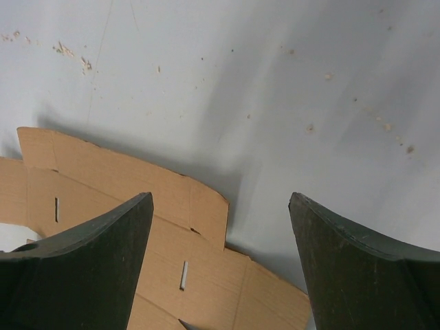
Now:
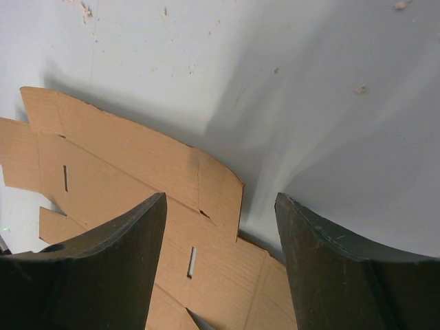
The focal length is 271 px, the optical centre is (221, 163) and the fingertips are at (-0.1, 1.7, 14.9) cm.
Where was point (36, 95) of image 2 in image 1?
[32, 135]
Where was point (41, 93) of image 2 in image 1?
[38, 132]
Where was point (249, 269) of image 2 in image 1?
[235, 273]
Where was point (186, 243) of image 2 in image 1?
[178, 258]
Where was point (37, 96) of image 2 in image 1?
[33, 135]
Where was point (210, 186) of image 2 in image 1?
[200, 206]
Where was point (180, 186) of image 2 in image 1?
[173, 209]
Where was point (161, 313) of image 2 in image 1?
[154, 328]
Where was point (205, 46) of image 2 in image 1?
[193, 97]
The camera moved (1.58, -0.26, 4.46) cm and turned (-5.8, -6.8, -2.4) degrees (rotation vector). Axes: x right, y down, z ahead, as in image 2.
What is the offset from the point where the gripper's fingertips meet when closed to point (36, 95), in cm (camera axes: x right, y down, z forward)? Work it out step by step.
Match in image 1: (32, 135)
Lens distortion: small
With the camera's turn undone = (32, 135) rotated by (5.8, 6.8, 2.4) degrees = (76, 103)
Shift in x = 76 − 36 = 40 px
Pixels from centre = 76 − 221 = -145 px
Depth = (focal length × move right − pixels from centre × move ahead) / shift = (271 × 1.58 − (-145) × 4.46) / 40 = (428.18 − (-646.7)) / 40 = 1074.88 / 40 = 26.9 cm
Right of the camera = (x − centre x) × depth / focal length = (36 − 221) × 26.9 / 271 = -18.4 cm
Down from the camera = (y − centre y) × depth / focal length = (95 − 163) × 26.9 / 271 = -6.7 cm
Offset = (right, down, depth) − fingertips = (-18.4, -6.7, 26.9) − (-0.1, 1.7, 14.9) = (-18.3, -8.4, 12.0) cm
Between the fingers? no
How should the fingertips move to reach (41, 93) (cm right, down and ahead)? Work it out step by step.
Match in image 1: (38, 132)
Lens distortion: small
With the camera's turn undone = (38, 132) rotated by (5.8, 6.8, 2.4) degrees = (81, 100)
Shift in x = 81 − 41 = 40 px
Pixels from centre = 81 − 221 = -140 px
Depth = (focal length × move right − pixels from centre × move ahead) / shift = (271 × 1.58 − (-140) × 4.46) / 40 = (428.18 − (-624.4)) / 40 = 1052.58 / 40 = 26.3 cm
Right of the camera = (x − centre x) × depth / focal length = (41 − 221) × 26.3 / 271 = -17.5 cm
Down from the camera = (y − centre y) × depth / focal length = (93 − 163) × 26.3 / 271 = -6.8 cm
Offset = (right, down, depth) − fingertips = (-17.5, -6.8, 26.3) − (-0.1, 1.7, 14.9) = (-17.4, -8.5, 11.4) cm
Between the fingers? no
